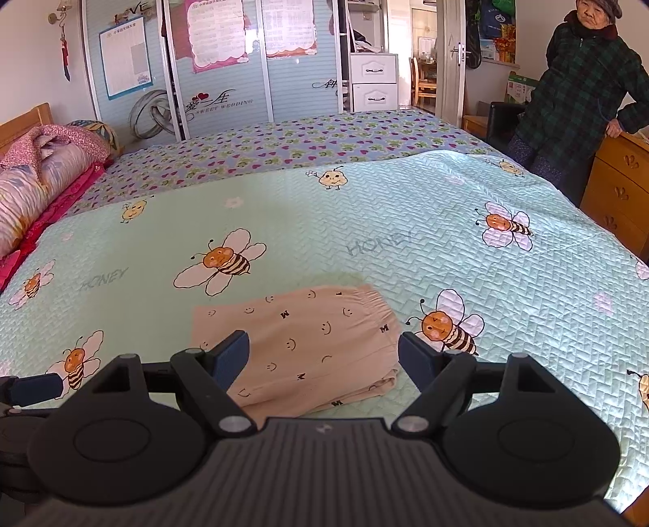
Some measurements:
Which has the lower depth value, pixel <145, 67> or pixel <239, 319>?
Pixel <239, 319>

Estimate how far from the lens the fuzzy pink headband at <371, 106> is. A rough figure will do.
There isn't a fuzzy pink headband in this view.

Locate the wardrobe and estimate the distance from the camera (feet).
<211, 65>, 6 feet

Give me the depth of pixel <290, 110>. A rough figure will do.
7 feet

